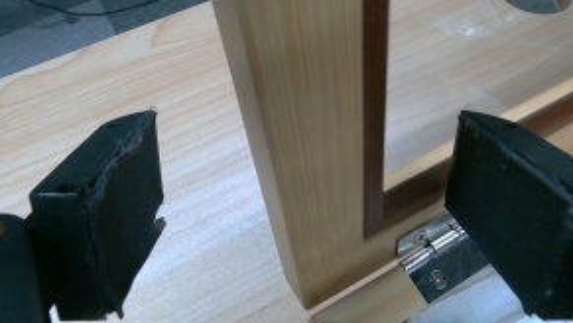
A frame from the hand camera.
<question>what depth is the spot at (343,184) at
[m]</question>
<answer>0.085</answer>
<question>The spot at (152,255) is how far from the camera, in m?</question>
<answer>0.186</answer>
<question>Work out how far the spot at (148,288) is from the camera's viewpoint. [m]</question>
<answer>0.180</answer>
